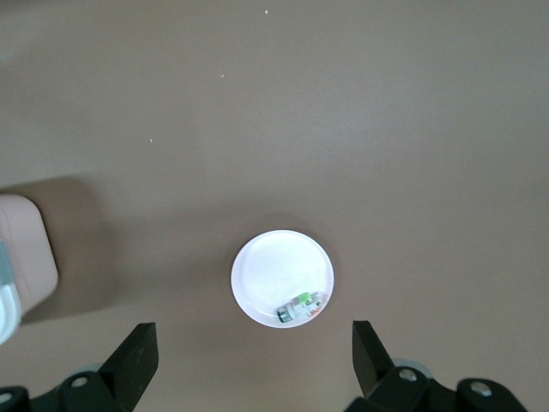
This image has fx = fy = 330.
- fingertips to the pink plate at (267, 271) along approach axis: 44 cm
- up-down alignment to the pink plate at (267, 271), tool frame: down 11 cm
